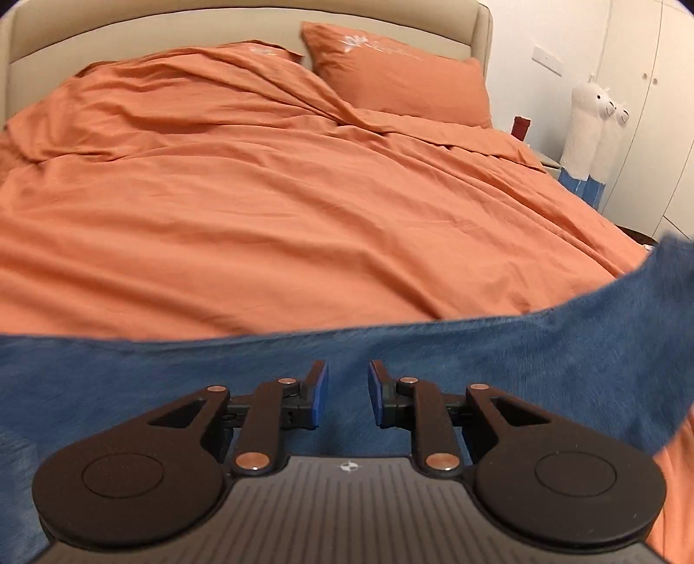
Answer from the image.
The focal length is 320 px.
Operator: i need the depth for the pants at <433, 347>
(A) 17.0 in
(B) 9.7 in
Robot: B
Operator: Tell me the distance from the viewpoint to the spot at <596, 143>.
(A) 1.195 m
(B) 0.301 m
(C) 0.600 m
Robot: A
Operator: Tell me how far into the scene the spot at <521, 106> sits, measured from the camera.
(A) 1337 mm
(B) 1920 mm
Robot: A
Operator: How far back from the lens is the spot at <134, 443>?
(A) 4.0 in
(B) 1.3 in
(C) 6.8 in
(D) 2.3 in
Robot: D
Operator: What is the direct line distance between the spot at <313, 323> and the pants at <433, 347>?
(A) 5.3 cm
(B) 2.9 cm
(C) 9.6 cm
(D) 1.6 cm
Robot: C
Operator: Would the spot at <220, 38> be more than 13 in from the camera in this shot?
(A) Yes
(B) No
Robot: A
